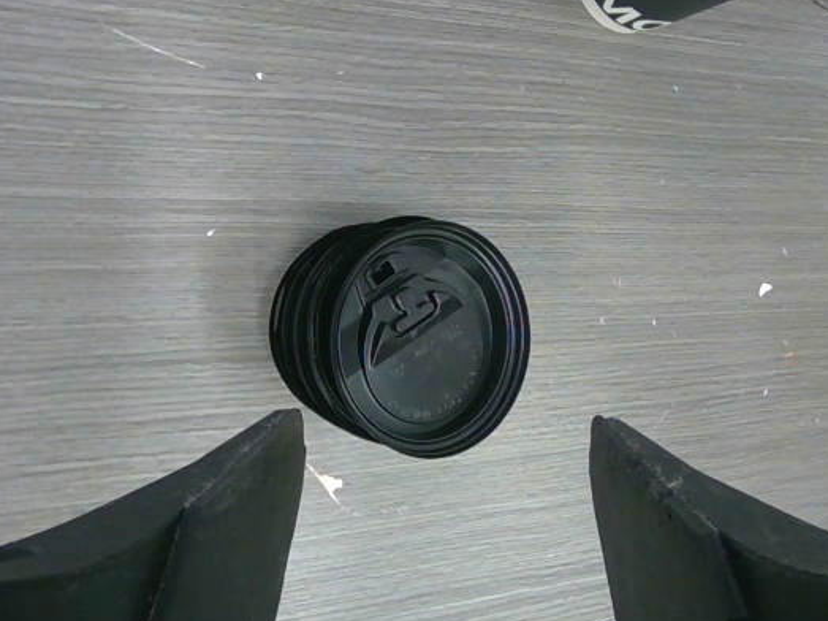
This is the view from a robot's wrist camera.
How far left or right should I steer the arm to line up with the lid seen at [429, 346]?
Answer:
0.8 centimetres left.
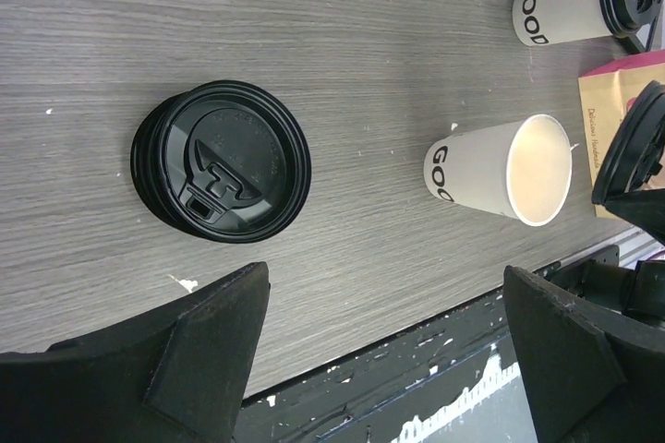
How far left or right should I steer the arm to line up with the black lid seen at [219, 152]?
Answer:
9.4 centimetres left.
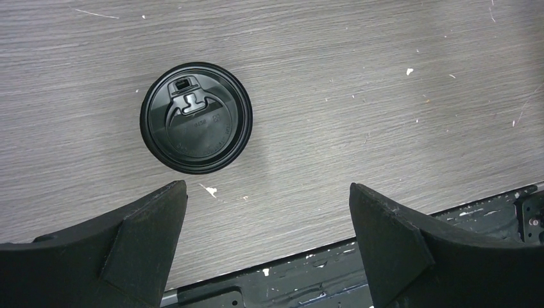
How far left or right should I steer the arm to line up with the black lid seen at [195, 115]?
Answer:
6.3 centimetres left.
